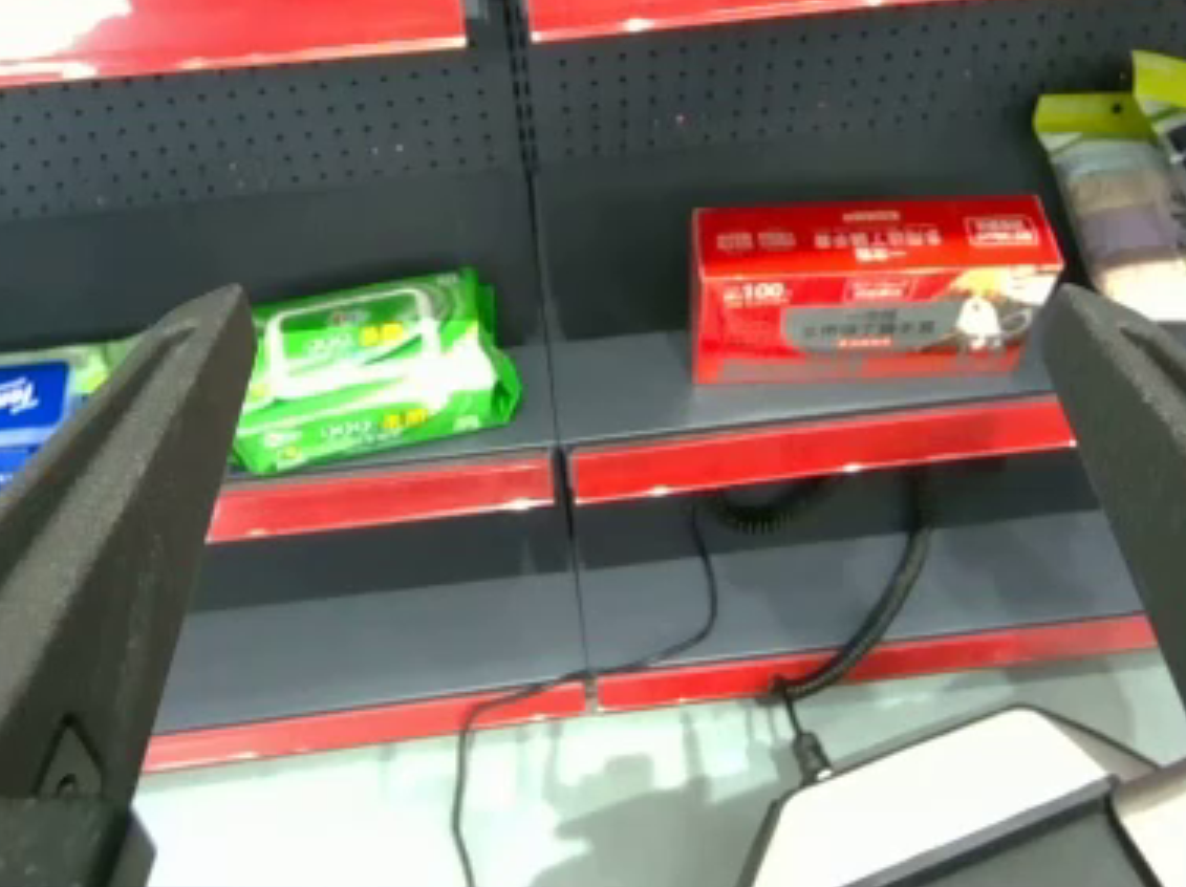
Find the true width of the red box seen at (876, 281). Answer in cm.
11.3 centimeters
how long is the red box seen at (876, 281)
Answer in cm.
21.5 centimeters
Along the viewing direction, how far away is the red box seen at (876, 281) in cm?
59.3 centimeters
How far is the red box seen at (876, 281) from the green pack seen at (372, 363) in cm?
29.9 centimeters
